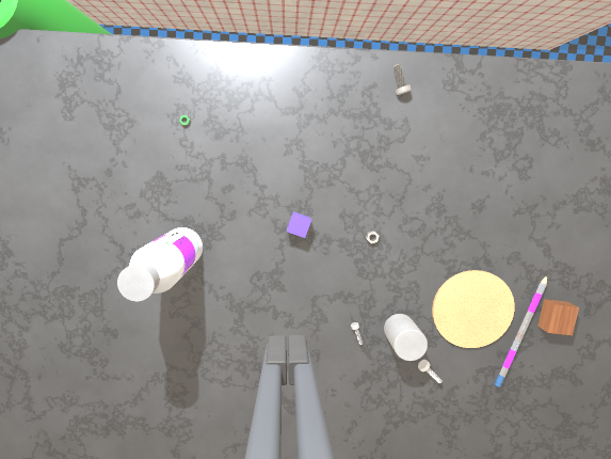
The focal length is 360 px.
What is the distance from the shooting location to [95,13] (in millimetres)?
1082

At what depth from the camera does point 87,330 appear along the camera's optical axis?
1.429 feet

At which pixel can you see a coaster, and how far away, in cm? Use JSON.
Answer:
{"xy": [472, 309], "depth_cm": 45.0}

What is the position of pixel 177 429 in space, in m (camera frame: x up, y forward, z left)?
(-0.255, 0.464, 0.164)

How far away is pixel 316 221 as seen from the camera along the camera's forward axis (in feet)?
1.397

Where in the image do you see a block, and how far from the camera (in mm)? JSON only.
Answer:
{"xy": [299, 224], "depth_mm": 404}

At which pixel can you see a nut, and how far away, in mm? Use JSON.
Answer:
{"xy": [370, 233], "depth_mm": 424}

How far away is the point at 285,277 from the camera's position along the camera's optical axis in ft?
1.430

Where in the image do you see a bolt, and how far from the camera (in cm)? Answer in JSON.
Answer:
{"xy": [355, 329], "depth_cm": 44.1}

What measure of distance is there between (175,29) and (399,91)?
1098 millimetres

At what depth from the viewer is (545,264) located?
0.448 metres

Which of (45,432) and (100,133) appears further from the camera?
(45,432)

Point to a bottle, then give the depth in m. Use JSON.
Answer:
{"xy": [160, 264], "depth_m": 0.312}

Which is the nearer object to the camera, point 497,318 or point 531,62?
point 531,62

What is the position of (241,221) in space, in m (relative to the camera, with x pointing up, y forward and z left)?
(0.010, 0.422, 0.075)

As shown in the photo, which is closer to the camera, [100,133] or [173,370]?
[100,133]

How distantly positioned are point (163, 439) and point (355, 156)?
428 millimetres

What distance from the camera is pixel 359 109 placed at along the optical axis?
1.333 ft

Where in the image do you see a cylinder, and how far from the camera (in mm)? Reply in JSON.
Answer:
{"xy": [405, 337], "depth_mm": 408}

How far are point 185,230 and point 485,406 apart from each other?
43.0cm

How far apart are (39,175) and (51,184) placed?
0.052 feet

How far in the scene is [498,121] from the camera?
1.366 feet

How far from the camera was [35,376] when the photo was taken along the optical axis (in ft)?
1.452
